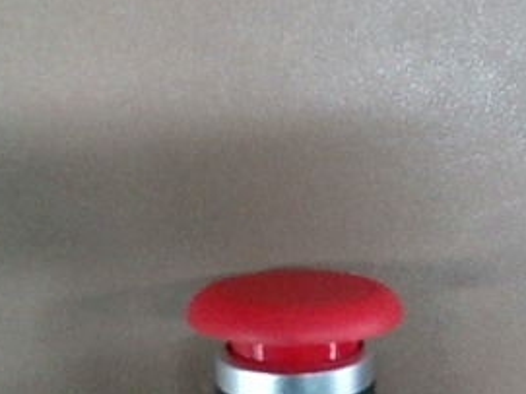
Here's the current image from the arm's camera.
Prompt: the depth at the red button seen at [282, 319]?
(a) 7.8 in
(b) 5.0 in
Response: b

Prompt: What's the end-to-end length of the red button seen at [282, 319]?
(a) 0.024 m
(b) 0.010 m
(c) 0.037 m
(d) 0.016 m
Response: c

